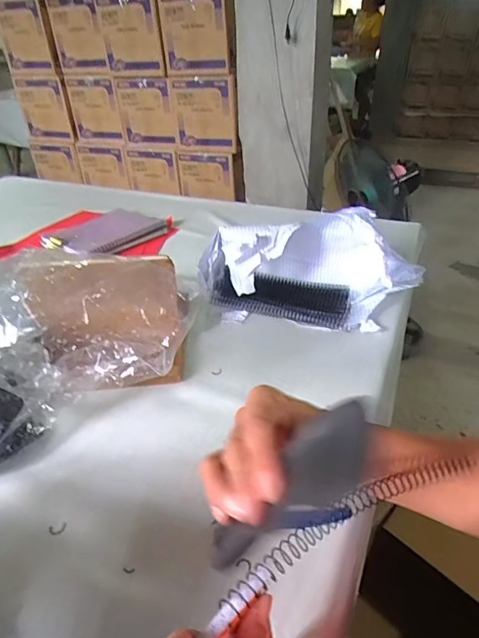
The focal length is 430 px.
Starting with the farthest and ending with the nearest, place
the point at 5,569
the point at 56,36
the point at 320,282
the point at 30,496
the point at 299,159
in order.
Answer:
the point at 56,36 > the point at 299,159 > the point at 320,282 > the point at 30,496 > the point at 5,569

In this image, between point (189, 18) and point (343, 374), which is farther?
point (189, 18)

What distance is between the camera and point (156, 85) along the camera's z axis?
1653 mm

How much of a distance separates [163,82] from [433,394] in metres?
1.552

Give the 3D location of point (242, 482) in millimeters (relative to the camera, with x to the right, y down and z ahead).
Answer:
(2, 85, 226)

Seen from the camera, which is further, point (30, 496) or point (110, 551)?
point (30, 496)

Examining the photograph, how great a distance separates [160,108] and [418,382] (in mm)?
1458

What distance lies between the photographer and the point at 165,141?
177.3cm

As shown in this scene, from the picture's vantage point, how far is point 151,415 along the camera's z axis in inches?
20.06

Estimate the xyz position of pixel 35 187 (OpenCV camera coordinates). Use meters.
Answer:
(-0.560, -0.361, 1.181)

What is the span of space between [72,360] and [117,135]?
1646 mm

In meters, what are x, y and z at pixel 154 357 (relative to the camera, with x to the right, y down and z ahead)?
(-0.094, 0.043, 0.477)

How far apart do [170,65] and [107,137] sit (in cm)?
45.5

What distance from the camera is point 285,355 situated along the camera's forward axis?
1.940 ft

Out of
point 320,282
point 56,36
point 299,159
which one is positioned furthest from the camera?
point 56,36

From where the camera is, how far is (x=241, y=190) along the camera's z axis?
168.3 cm

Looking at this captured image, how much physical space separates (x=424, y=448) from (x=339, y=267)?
0.448 m

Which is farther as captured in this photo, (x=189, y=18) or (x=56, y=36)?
(x=56, y=36)

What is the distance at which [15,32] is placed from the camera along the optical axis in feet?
5.614

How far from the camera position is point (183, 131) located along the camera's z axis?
5.657 feet

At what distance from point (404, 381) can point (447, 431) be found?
224 mm

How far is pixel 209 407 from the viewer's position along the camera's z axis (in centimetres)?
52.3

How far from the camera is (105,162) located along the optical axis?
191.9 cm
